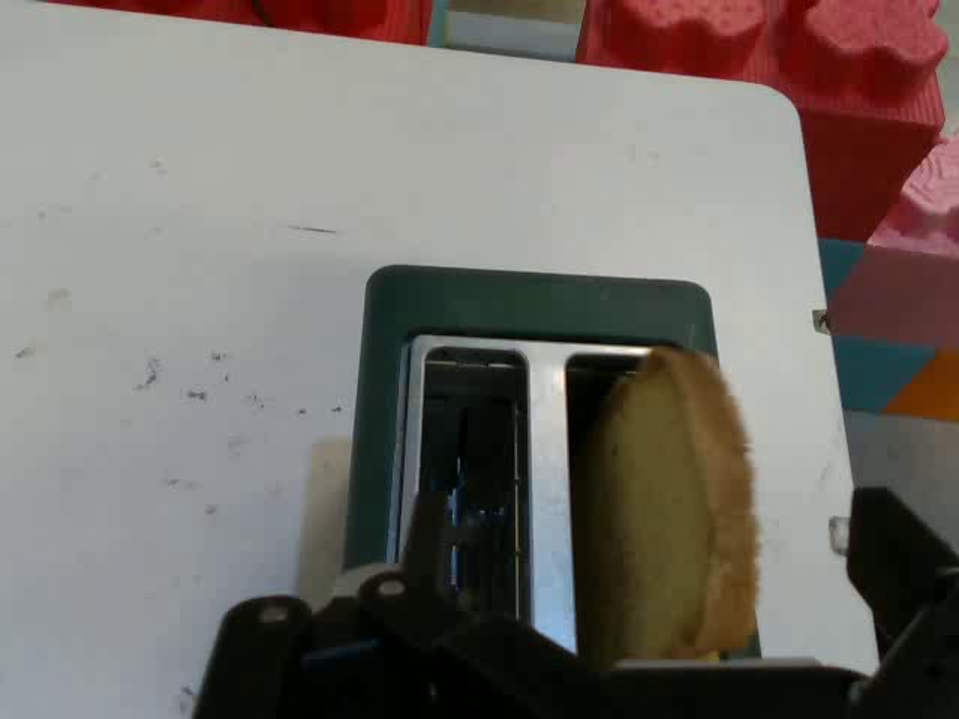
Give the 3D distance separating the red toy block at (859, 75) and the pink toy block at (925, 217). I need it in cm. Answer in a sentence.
The distance separating the red toy block at (859, 75) and the pink toy block at (925, 217) is roughly 20 centimeters.
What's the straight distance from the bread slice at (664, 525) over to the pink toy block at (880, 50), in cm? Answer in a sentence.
As the crow flies, the bread slice at (664, 525) to the pink toy block at (880, 50) is 61 centimeters.
